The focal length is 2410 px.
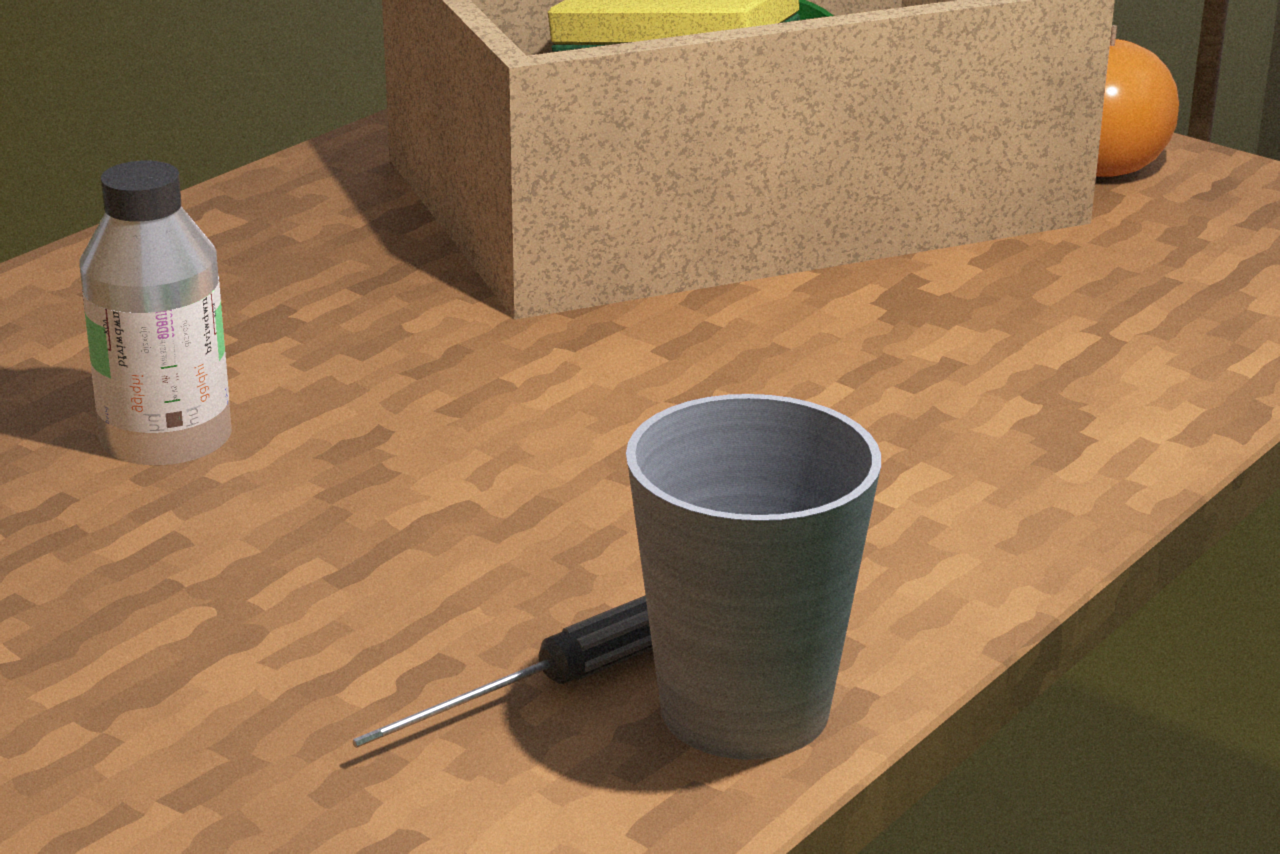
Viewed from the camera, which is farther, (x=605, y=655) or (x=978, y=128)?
(x=978, y=128)

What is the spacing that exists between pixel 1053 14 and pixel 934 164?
88mm

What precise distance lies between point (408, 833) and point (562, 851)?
5.0cm

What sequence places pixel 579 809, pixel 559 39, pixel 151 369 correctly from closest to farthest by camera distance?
pixel 579 809 < pixel 151 369 < pixel 559 39

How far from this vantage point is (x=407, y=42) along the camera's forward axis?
3.864 ft

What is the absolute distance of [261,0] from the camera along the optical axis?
3883 millimetres

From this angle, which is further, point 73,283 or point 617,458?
point 73,283

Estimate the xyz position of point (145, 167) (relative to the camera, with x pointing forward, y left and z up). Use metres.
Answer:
(0.945, 0.194, 0.102)

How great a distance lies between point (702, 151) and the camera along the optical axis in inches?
42.70

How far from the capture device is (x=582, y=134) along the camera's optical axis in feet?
3.471

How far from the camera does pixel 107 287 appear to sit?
0.935 m

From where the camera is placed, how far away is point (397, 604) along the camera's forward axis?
0.882 metres

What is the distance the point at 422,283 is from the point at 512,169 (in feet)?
0.307

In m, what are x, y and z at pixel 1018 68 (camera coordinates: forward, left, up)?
(1.128, -0.177, 0.168)

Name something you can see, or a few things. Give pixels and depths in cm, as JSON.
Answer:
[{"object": "sponge", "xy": [657, 19], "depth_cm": 114.3}, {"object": "bottle", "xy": [154, 322], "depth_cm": 94.0}]

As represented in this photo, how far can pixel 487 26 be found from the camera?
3.532ft

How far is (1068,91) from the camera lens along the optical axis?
45.05 inches

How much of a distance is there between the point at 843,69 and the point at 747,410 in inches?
12.82
